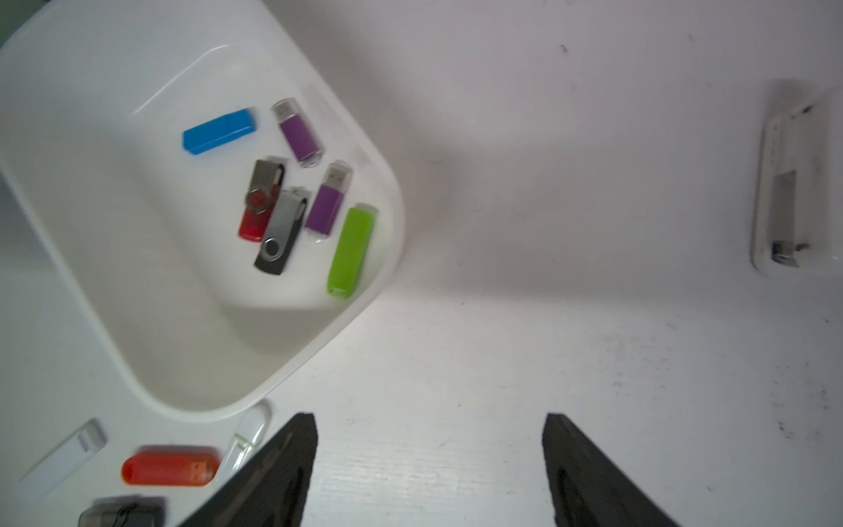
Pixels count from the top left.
### offset fingertips→the red drive at column 264, row 187, gripper frame, all three axes
A rough figure will do. Answer in a sentence.
The gripper-frame move from the fingertips to the red drive at column 264, row 187 is 11 centimetres left, 4 centimetres up and 14 centimetres forward.

### What two moves in the plane perpendicular to the gripper's axis would put the TCP in line with the purple drive at column 338, row 176? A rough figure will do. Answer in a sentence.
To point right at the purple drive at column 338, row 176, I need to shift 6 centimetres left and 4 centimetres up.

### Work out how far the gripper fingertips are from the black flash drive at column 288, row 213. A rough figure will do. Answer in a sentence.
The gap between the jaw tips and the black flash drive at column 288, row 213 is about 17 centimetres.

### How far in the gripper's pointing direction does the purple drive at column 338, row 176 lie beyond the fingertips? A rough figure will do. Answer in a sentence.
Projected onto the approach axis, the distance from the fingertips to the purple drive at column 338, row 176 comes to 15 centimetres.

